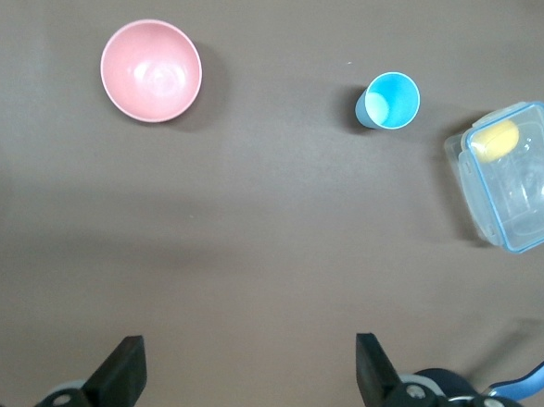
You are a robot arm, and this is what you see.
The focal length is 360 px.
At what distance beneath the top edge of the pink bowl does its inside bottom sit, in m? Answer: 0.033 m.
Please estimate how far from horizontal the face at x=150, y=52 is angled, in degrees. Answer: 26 deg.
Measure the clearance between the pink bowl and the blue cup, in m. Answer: 0.228 m.
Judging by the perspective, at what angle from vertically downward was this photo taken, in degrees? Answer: 7 deg.
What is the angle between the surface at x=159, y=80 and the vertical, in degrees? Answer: 89 deg.
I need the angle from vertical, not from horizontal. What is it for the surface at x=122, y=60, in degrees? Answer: 48 deg.
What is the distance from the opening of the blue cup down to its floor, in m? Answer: 0.064 m.
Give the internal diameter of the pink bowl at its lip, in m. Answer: 0.123 m.
